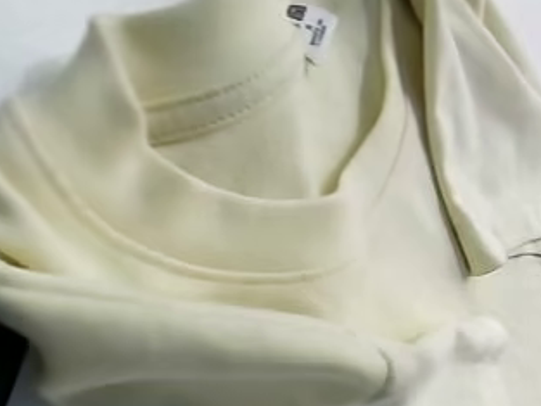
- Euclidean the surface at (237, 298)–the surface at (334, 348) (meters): 0.021
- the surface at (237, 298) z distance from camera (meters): 0.101
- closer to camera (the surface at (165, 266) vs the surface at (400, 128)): surface at (165, 266)
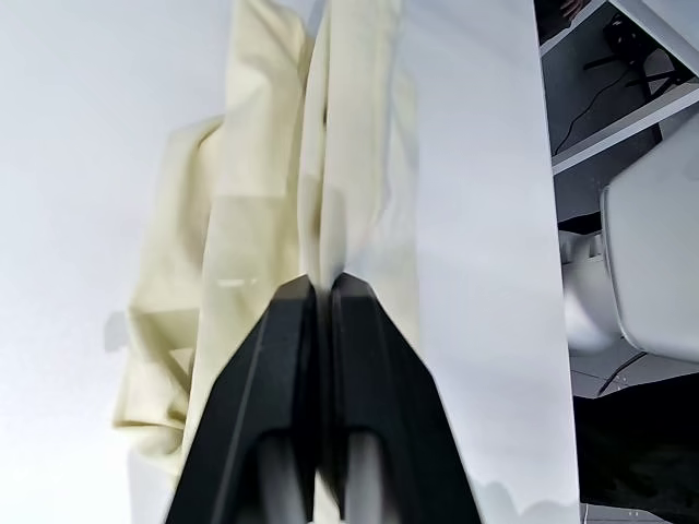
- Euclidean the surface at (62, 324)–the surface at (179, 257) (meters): 0.056
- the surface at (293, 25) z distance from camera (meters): 0.202
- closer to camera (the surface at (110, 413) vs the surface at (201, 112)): surface at (110, 413)
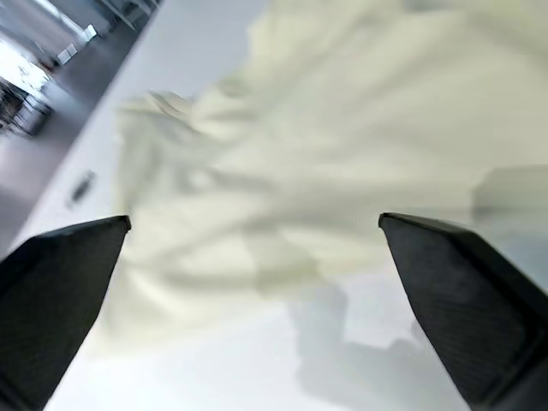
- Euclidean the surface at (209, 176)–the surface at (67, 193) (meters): 0.292
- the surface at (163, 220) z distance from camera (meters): 0.254
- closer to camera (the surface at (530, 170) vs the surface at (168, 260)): surface at (530, 170)
